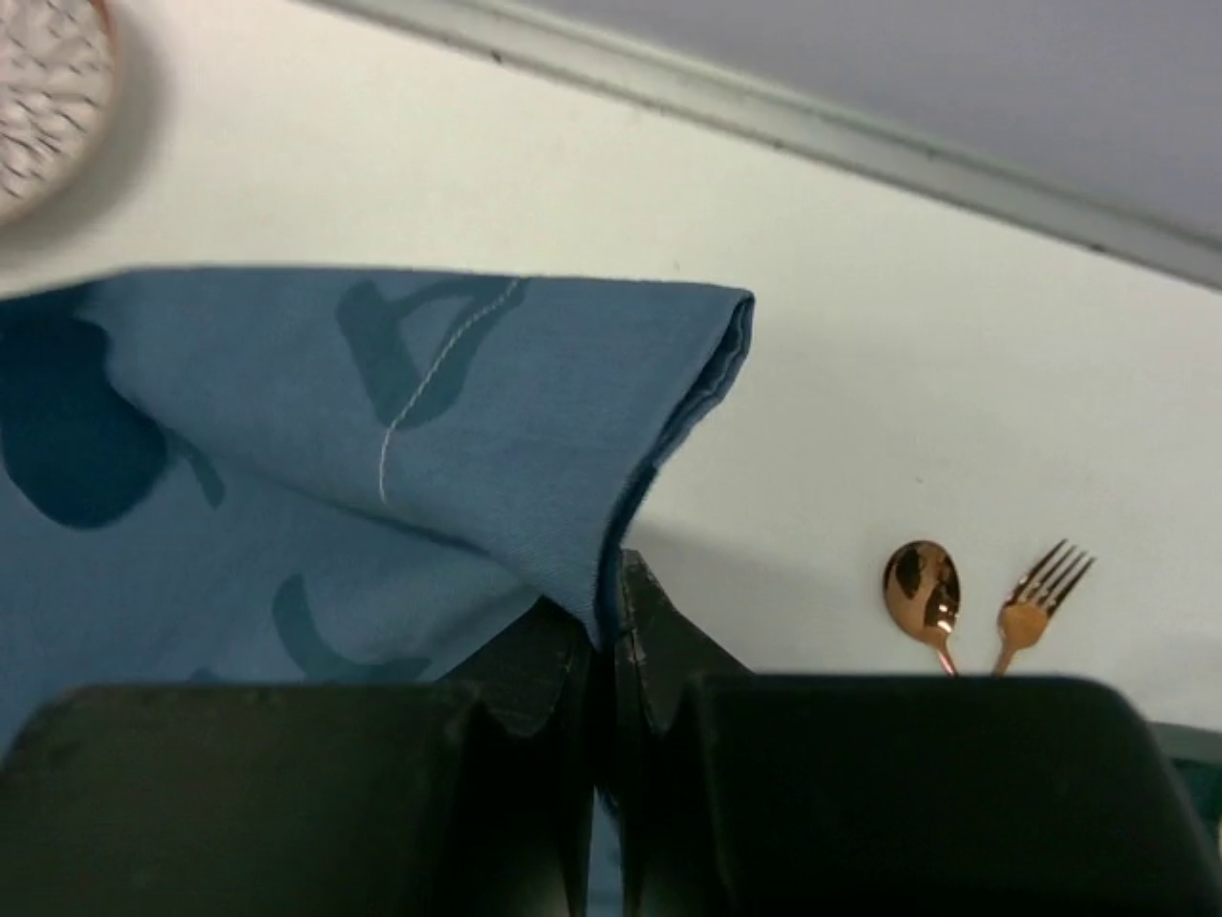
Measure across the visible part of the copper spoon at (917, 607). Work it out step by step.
Physical size ≈ 3.3 cm
Edge pixels: (888, 607), (957, 607)
Size in the image = 957 - 888 = 69 px
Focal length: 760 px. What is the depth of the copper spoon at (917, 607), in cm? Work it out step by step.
Distance = focal length · physical size / size in the image = 760 · 3.3 / 69 = 36.3 cm
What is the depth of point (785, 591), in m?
0.373
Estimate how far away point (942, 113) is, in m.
0.421
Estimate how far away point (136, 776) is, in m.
0.031
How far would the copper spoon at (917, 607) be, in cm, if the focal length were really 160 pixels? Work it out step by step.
Distance = focal length · physical size / size in the image = 160 · 3.3 / 69 = 7.7 cm
